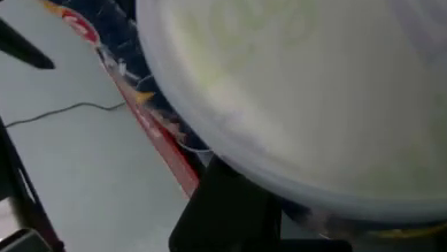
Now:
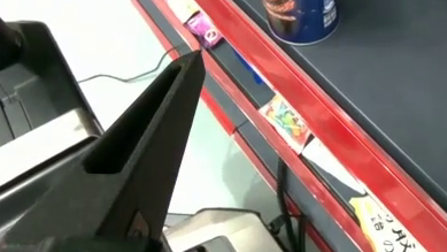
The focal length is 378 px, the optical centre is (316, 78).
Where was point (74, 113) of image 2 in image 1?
[6, 203]
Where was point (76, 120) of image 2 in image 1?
[6, 211]
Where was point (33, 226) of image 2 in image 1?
on the gripper
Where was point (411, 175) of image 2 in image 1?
out of view
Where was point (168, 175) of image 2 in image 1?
on the gripper
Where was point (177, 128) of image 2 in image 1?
on the gripper
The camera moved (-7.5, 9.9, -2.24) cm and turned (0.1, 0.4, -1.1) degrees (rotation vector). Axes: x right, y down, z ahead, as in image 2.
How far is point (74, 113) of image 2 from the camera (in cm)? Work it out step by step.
Match in image 1: (6, 203)
Lens distortion: small
Corrected for the turn = (6, 203) rotated by (-0.1, -0.4, 1.1) degrees = (-1, 198)
Parallax in y = 198 - 113 = 85 px
Pixels from centre = 198 - 78 = 120 px
Depth = (focal length * move down - pixels from centre * move ahead) / parallax = (378 * 9.9 - 120 * (-2.24)) / 85 = (3742.2 - (-268.8)) / 85 = 4011 / 85 = 47.2 cm
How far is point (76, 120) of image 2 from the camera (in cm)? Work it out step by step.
Match in image 1: (6, 211)
Lens distortion: small
Corrected for the turn = (6, 211) rotated by (-0.1, -0.4, 1.1) degrees = (-1, 206)
Parallax in y = 206 - 120 = 86 px
Pixels from centre = 206 - 78 = 128 px
Depth = (focal length * move down - pixels from centre * move ahead) / parallax = (378 * 9.9 - 128 * (-2.24)) / 86 = (3742.2 - (-286.72)) / 86 = 4028.92 / 86 = 46.8 cm
